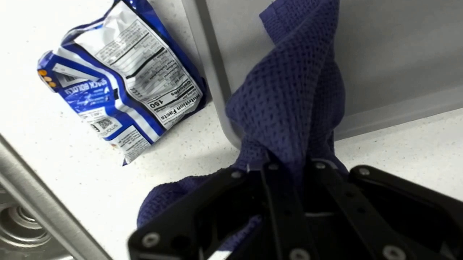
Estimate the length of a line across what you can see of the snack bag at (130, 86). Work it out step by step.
Actual size ≈ 11.5 cm
Opposite edges: (82, 24), (166, 131)
Apparent size = √((166 − 82)² + (131 − 24)²) = 136 px
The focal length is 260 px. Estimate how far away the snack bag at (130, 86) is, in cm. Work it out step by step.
Distance from the camera = focal length × actual size ÷ apparent size = 260 × 11.5 ÷ 136 = 22.0 cm
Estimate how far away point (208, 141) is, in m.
0.318
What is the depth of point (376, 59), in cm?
28.8
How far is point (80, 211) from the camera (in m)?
0.348
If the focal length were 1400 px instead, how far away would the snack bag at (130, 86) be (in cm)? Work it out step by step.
Distance from the camera = focal length × actual size ÷ apparent size = 1400 × 11.5 ÷ 136 = 118.4 cm
